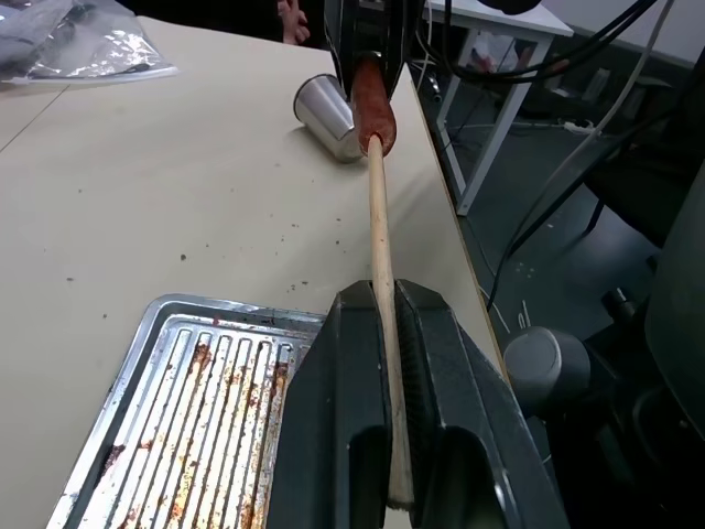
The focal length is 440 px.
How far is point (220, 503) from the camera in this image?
0.628 feet

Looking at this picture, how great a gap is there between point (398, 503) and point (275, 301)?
0.738ft

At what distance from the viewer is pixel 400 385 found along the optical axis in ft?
0.246

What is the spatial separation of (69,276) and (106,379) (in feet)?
0.282

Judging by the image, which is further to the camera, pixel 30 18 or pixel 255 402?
pixel 30 18

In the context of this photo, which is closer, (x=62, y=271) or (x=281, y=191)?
(x=62, y=271)

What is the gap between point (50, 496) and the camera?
0.185 metres

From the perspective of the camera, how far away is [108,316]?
25.5 cm

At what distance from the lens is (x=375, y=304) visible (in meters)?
0.080

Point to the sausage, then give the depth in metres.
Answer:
(373, 105), 0.154 metres

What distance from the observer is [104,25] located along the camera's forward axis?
1.540 ft

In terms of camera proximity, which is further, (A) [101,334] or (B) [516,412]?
(A) [101,334]

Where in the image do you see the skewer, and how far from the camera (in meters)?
[377,220], 0.109 meters

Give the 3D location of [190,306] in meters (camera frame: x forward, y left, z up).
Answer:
(0.264, 0.098, -0.025)

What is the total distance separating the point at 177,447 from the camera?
0.673ft

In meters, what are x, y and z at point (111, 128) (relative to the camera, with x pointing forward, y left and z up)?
(0.409, 0.228, 0.131)

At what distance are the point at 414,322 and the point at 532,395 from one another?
40.9cm

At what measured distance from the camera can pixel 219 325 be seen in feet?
0.849

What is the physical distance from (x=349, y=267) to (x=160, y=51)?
424 millimetres
